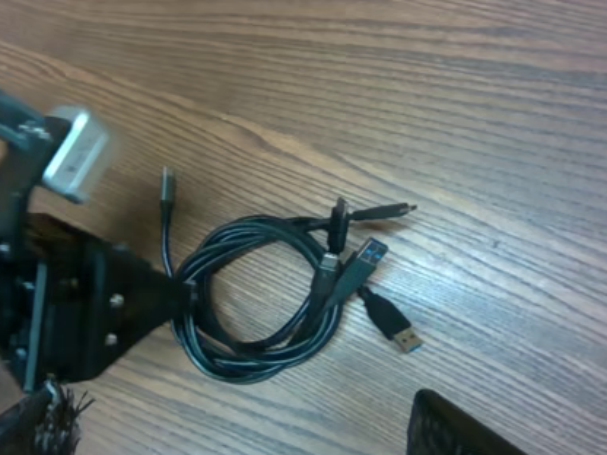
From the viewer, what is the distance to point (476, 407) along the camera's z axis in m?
0.29

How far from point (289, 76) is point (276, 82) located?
0.01 m

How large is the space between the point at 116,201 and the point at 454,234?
0.816ft

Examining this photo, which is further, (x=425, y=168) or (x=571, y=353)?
(x=425, y=168)

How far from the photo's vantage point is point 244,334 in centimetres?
32.2

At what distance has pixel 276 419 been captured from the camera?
0.31 metres

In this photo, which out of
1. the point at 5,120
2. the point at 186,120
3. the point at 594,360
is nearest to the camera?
the point at 5,120

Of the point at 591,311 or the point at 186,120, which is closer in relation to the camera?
the point at 591,311

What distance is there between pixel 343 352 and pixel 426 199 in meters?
0.11

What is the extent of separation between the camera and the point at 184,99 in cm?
36.8

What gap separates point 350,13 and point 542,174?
174 mm

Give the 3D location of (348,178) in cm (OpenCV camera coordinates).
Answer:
(3.0, -3.3, 33.2)

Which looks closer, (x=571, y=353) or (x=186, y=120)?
(x=571, y=353)

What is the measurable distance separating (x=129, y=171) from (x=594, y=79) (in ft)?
1.07

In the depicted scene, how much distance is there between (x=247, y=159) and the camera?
1.142ft

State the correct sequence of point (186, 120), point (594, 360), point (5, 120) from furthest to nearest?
1. point (186, 120)
2. point (594, 360)
3. point (5, 120)

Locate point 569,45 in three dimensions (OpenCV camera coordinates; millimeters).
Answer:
(169, -116, 325)

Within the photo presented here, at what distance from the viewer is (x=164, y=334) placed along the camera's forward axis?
332 millimetres

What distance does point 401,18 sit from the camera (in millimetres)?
349

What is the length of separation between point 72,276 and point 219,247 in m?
0.12

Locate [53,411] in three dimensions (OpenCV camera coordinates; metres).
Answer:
(-0.043, 0.031, 0.075)

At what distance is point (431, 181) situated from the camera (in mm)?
321

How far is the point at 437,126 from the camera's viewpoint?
329mm
